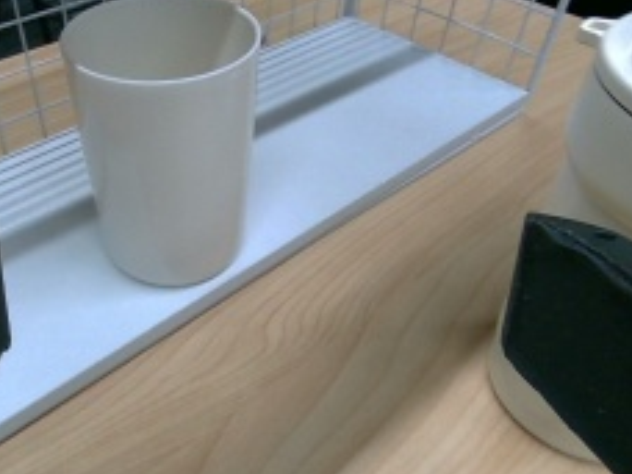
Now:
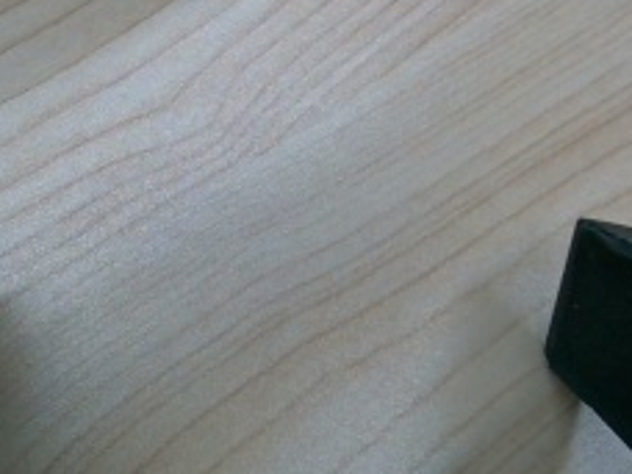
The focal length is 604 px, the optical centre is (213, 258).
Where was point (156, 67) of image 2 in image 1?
out of view
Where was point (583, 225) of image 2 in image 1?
on the gripper
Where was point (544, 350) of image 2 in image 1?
on the gripper
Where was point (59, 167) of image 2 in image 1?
out of view
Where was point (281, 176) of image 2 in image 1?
out of view
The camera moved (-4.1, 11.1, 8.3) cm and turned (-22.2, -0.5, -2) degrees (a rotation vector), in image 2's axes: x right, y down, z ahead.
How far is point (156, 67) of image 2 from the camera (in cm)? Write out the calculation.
Match in image 1: out of view, so can't triangulate
Depth by eye ≈ 12.2 cm
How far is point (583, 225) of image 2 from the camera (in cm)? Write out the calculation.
Match in image 1: it moves with the camera, so can't triangulate
Depth by eye ≈ 8.0 cm
